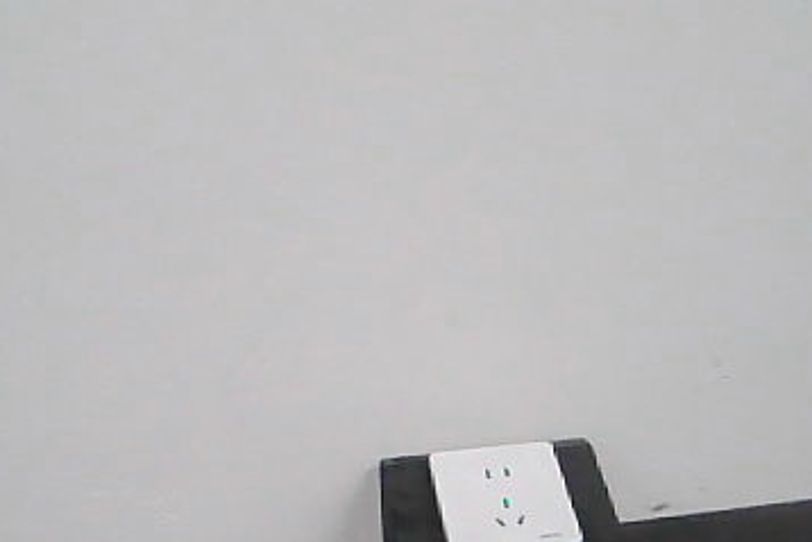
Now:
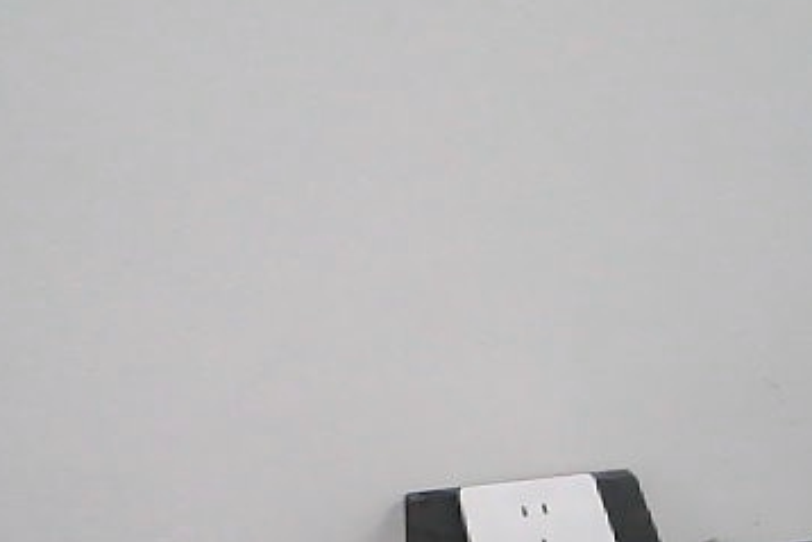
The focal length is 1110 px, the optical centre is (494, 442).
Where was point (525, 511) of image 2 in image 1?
[488, 474]
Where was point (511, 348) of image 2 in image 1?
[475, 326]
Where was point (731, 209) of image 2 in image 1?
[675, 200]
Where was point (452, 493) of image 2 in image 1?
[423, 458]
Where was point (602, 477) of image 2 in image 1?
[560, 445]
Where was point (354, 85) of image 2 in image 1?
[331, 86]
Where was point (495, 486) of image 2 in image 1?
[462, 452]
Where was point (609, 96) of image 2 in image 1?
[562, 97]
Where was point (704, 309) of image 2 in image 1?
[652, 291]
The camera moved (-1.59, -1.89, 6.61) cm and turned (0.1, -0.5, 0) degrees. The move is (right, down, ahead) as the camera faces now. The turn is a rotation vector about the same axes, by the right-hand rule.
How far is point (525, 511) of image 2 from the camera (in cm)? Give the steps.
Same point in image 1: (488, 474)
Lens distortion: small
With the camera's turn undone = (488, 474) rotated by (-0.1, 0.5, 0) degrees = (498, 476)
Shift in y = 476 - 511 = -35 px
Pixels from centre = 476 - 442 = 34 px
Depth = (focal length · move down - pixels from centre · move ahead) / shift = (1110 · (-1.89) - 34 · 6.61) / (-35) = (-2097.9 - 224.74) / (-35) = -2322.64 / (-35) = 66.4 cm
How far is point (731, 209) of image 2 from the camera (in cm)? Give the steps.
Same point in image 1: (675, 200)
Lens distortion: small
With the camera's turn undone = (675, 200) rotated by (-0.1, 0.5, 0) degrees = (685, 202)
Shift in x = 685 - 731 = -46 px
Pixels from centre = 685 - 494 = 191 px
Depth = (focal length · move right - pixels from centre · move ahead) / shift = (1110 · (-1.59) - 191 · 6.61) / (-46) = (-1764.9 - 1262.51) / (-46) = -3027.41 / (-46) = 65.8 cm
